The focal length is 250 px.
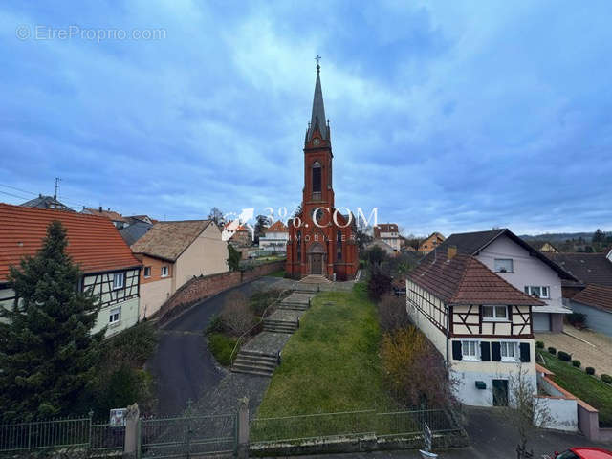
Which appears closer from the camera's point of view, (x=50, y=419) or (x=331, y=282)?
(x=50, y=419)

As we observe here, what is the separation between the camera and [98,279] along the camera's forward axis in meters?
15.4

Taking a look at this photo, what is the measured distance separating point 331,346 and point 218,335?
24.5 feet

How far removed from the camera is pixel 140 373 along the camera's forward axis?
1249 cm

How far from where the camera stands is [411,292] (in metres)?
20.8

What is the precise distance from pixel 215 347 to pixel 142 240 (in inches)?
574

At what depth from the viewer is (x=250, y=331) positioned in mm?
16828

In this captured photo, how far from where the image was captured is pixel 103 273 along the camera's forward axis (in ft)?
51.6

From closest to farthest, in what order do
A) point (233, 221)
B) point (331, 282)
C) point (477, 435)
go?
point (477, 435) < point (331, 282) < point (233, 221)

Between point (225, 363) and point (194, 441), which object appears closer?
point (194, 441)

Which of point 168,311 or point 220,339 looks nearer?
point 220,339

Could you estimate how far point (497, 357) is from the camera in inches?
490

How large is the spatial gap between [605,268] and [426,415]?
95.1 feet

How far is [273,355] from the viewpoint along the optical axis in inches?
567

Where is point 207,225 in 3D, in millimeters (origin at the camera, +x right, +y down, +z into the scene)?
(-10409, -457, 26578)

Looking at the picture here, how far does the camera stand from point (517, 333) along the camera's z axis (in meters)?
12.5

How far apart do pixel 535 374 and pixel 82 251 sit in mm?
26181

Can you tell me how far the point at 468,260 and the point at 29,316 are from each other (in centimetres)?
1981

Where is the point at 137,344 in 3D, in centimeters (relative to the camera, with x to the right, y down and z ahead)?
(-962, 656, 1426)

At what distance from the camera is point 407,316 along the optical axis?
66.3 feet

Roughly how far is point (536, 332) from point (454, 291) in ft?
51.9

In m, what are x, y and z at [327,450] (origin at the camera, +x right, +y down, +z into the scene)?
(0.78, 8.00, 9.04)

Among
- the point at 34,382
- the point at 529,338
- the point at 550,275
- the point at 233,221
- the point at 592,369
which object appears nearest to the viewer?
the point at 34,382
